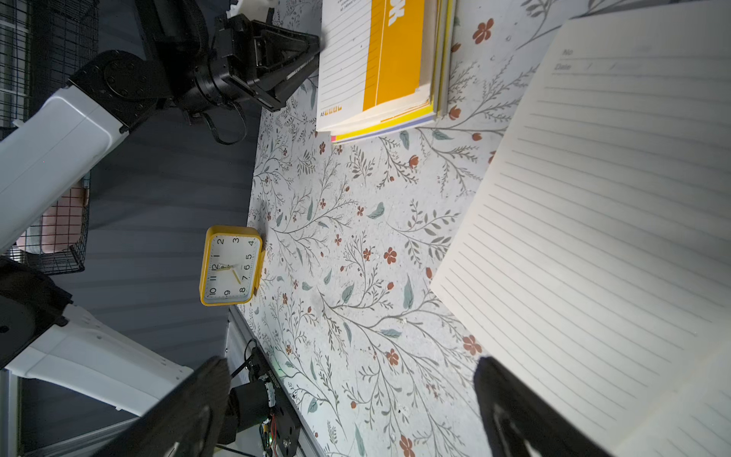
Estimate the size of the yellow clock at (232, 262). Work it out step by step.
Actual span ≈ 15.5 cm
Edge pixels: (226, 305), (237, 227)
Apparent span = √((237 - 226)² + (305 - 227)²) = 79 px
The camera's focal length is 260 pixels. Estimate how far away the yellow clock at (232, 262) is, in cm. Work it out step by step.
Distance = focal length · actual span / apparent span = 260 · 15.5 / 79 = 51.0 cm
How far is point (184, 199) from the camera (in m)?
0.57
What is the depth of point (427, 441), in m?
0.23
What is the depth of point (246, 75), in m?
0.28
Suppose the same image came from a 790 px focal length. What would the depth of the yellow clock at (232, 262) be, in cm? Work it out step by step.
Distance = focal length · actual span / apparent span = 790 · 15.5 / 79 = 155.0 cm
